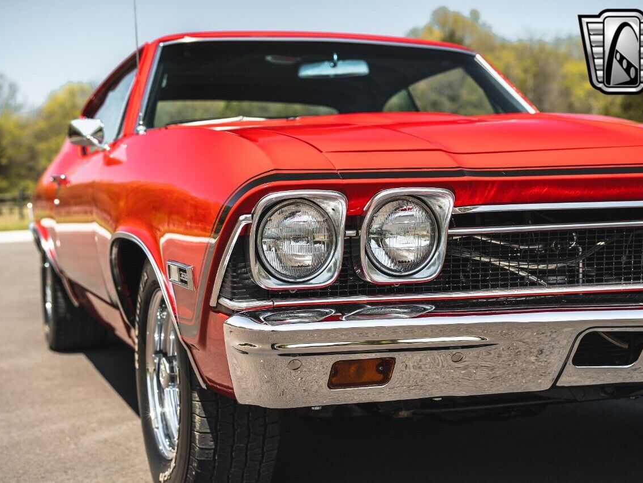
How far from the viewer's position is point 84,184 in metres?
3.46

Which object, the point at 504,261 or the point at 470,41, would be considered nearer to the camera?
the point at 504,261

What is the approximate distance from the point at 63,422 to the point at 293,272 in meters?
2.03

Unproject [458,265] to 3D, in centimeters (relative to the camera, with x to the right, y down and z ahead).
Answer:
(34, 6, 203)

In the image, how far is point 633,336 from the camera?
6.82ft

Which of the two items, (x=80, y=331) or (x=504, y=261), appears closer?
(x=504, y=261)

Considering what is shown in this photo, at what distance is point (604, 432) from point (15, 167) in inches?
2304

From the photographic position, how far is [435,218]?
77.7 inches

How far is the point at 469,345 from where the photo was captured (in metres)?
1.93

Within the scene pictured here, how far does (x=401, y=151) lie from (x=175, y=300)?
0.73m

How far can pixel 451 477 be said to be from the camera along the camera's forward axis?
2693 mm

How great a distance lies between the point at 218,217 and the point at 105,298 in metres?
1.41

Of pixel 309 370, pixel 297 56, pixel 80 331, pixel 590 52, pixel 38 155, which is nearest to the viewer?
pixel 309 370

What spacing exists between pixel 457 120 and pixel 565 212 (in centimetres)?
76

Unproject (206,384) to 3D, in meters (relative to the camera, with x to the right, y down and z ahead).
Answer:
(-0.30, 0.38, 2.14)

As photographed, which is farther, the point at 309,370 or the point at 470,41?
the point at 470,41

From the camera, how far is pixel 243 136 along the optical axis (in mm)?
2174

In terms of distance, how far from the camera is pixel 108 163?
316 centimetres

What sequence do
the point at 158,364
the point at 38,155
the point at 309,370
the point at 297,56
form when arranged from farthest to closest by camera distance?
the point at 38,155, the point at 297,56, the point at 158,364, the point at 309,370

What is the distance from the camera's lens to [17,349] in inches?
201

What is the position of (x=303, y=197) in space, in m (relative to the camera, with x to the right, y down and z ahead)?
(-0.04, -0.10, 1.90)

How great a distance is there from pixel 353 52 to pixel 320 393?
2209mm

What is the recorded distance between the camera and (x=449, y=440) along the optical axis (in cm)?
308
